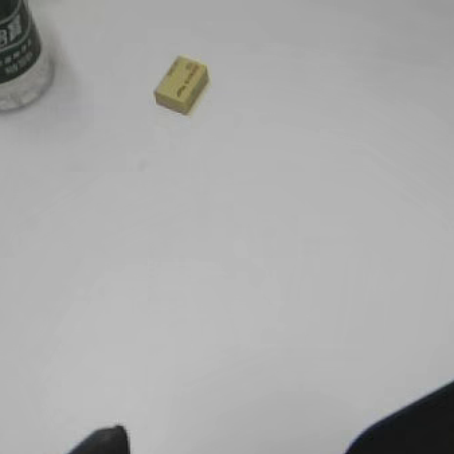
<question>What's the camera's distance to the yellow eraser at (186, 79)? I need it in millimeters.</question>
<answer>404 mm from the camera.</answer>
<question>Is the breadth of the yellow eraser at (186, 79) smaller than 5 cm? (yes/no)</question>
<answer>Yes.</answer>
